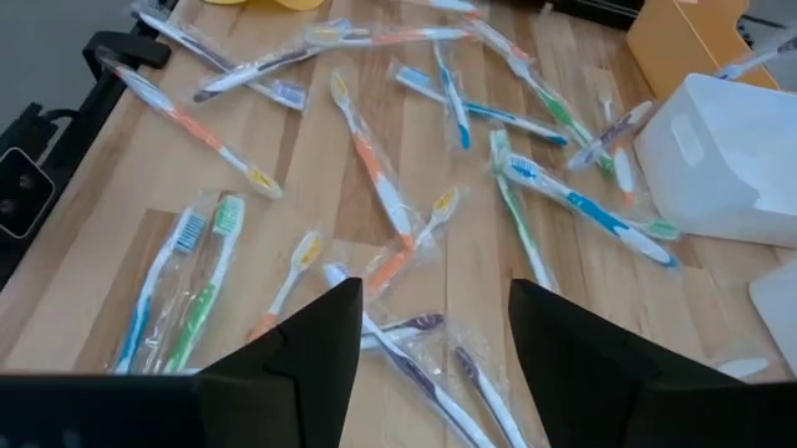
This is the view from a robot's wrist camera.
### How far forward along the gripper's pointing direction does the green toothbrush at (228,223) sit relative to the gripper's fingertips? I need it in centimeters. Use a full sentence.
The forward distance from the fingertips along the tool axis to the green toothbrush at (228,223) is 16.4 centimeters.

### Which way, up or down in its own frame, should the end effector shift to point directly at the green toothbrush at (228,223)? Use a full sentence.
For pointing at the green toothbrush at (228,223), the required vertical shift in gripper coordinates is down.

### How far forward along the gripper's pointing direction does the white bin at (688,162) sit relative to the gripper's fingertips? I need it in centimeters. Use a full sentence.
The forward distance from the fingertips along the tool axis to the white bin at (688,162) is 26.4 centimeters.

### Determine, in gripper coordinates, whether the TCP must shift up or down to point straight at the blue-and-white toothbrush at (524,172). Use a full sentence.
In the gripper frame, pointing straight at the blue-and-white toothbrush at (524,172) requires the gripper to move down.

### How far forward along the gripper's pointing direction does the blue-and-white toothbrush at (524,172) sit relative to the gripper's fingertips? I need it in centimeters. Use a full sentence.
The forward distance from the fingertips along the tool axis to the blue-and-white toothbrush at (524,172) is 24.1 centimeters.

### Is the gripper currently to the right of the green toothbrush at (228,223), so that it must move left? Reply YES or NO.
YES

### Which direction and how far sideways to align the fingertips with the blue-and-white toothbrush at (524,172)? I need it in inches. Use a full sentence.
The side offset from the fingertips to the blue-and-white toothbrush at (524,172) works out to 3.8 inches to the right.

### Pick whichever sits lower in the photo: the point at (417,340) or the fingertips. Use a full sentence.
In the photo, the point at (417,340) appears lower than the fingertips.

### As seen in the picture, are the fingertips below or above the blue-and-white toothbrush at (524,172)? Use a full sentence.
In the picture, the fingertips are below the blue-and-white toothbrush at (524,172).

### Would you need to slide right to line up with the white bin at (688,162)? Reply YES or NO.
YES

